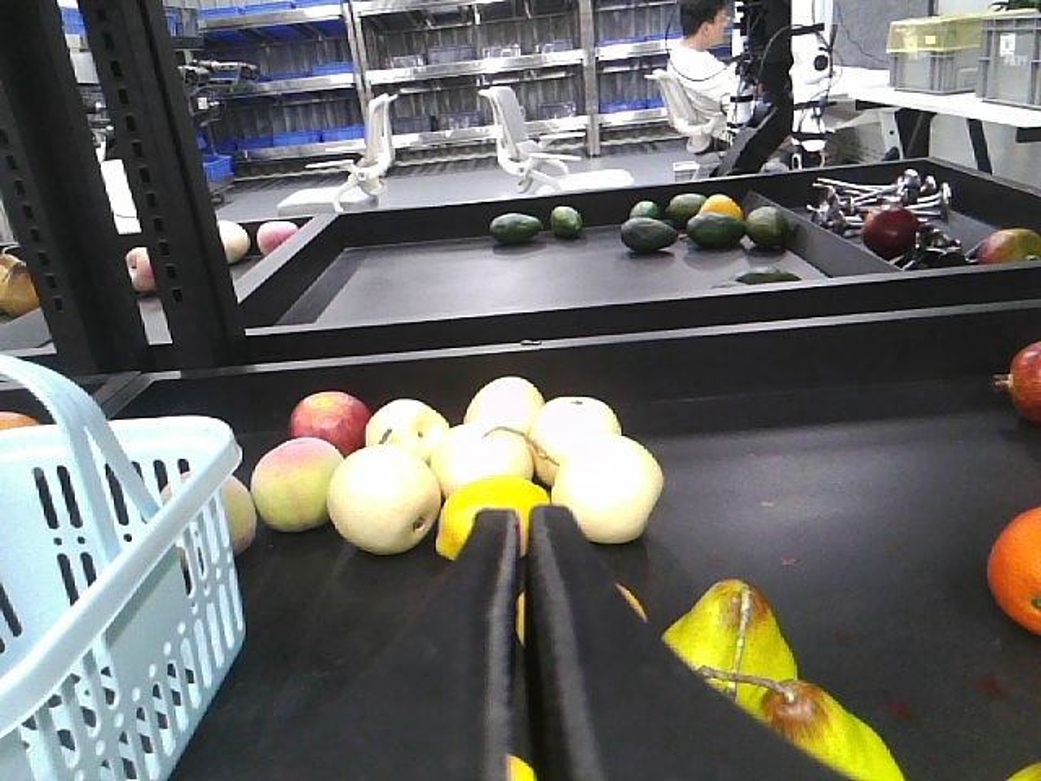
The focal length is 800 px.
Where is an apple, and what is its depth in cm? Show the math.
Position in the image: (384, 492)
Endpoints: (359, 547), (408, 450)
Size in pixels = √((408 - 359)² + (547 - 450)²) = 109 px
Physical size ≈ 8.1 cm
Depth = focal length × physical size / size in pixels = 800 × 8.1 / 109 = 59.4 cm
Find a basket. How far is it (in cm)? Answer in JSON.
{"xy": [121, 606], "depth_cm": 36.7}
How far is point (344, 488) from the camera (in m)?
0.605
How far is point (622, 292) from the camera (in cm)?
118.0
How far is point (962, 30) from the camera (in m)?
2.573
